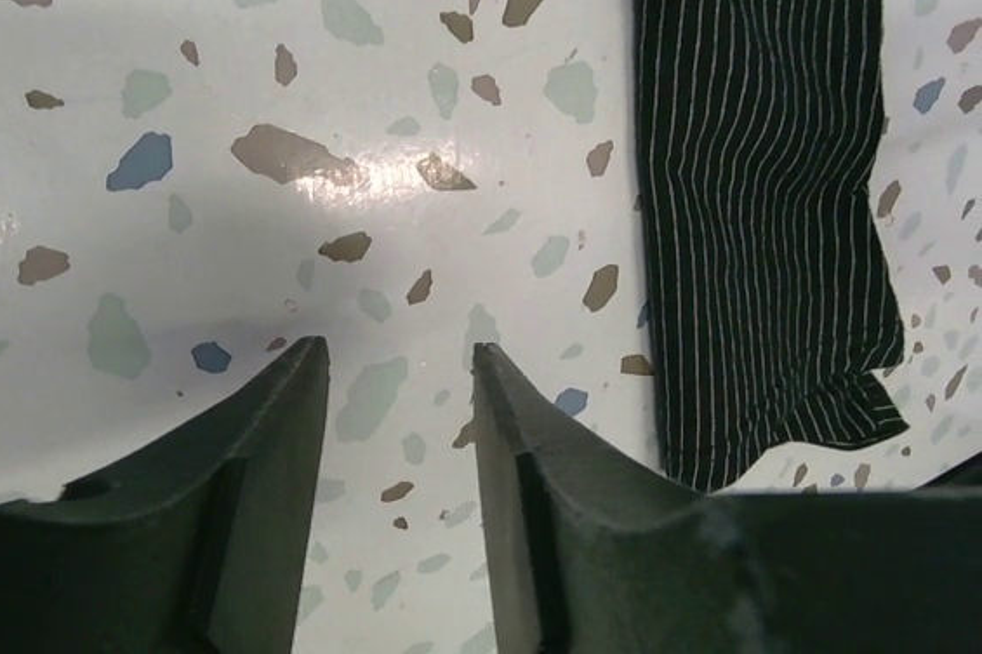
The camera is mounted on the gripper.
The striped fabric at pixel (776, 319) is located 154 mm from the end effector's fingertips.
